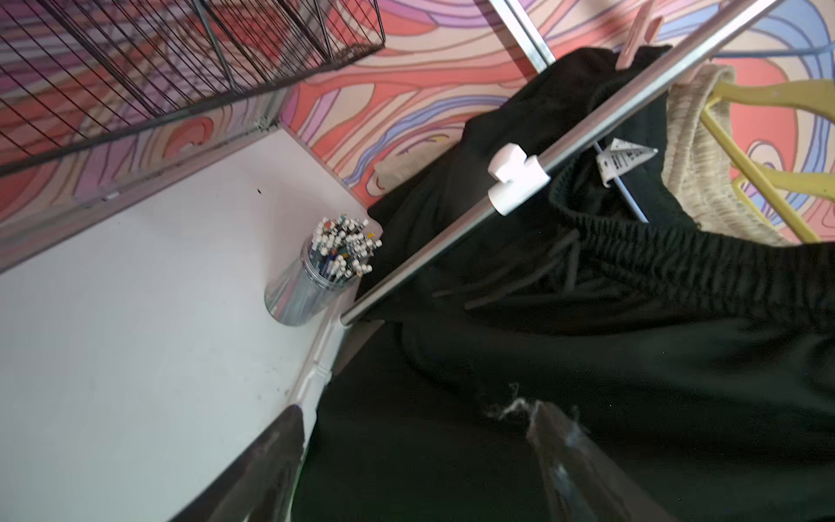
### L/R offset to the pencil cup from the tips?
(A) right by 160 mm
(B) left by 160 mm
B

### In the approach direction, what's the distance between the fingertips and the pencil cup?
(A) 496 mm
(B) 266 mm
B

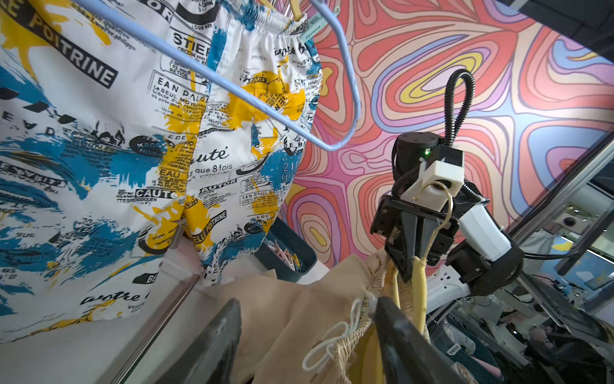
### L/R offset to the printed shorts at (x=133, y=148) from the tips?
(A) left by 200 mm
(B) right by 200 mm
A

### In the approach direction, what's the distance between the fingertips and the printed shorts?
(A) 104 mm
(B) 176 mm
B

